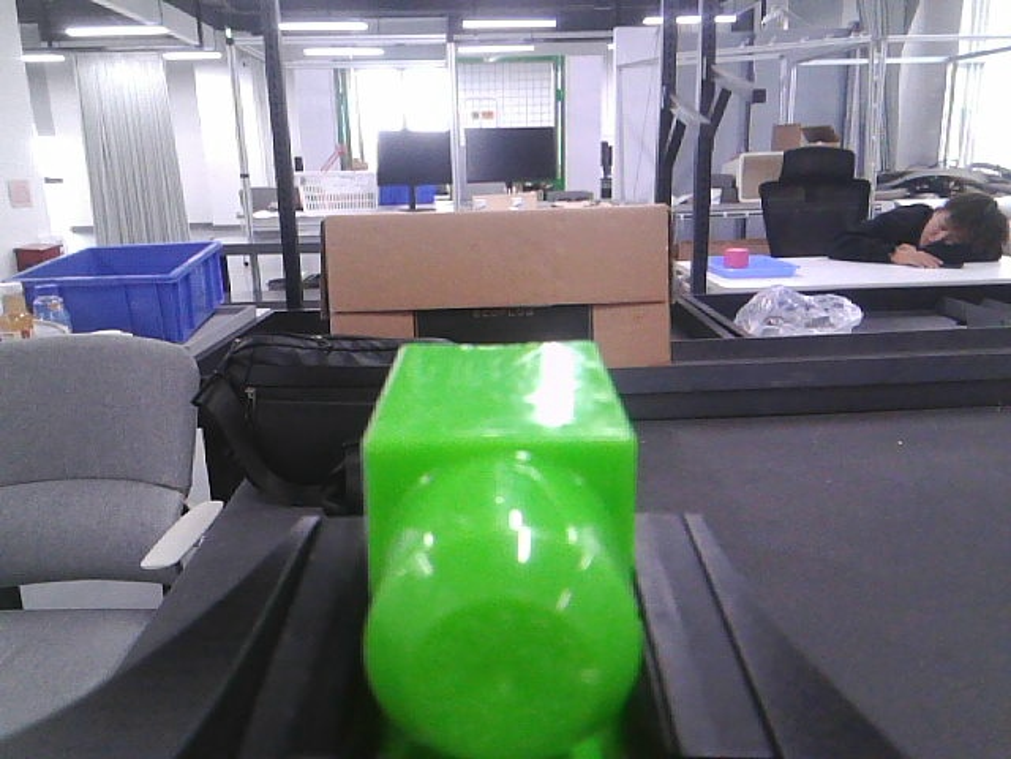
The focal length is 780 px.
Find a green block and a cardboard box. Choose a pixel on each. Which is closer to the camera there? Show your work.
Green block: pixel (501, 429), depth ≈ 8.6 cm
Cardboard box: pixel (498, 261), depth ≈ 101.7 cm
Comparison: 8.6 < 101.7
Answer: green block
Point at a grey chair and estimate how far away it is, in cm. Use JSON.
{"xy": [87, 459], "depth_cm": 126.0}
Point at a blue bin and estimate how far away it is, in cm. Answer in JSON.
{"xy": [119, 285], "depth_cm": 153.8}
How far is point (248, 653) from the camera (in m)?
0.077
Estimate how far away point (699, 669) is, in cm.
7.5
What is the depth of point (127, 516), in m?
1.231
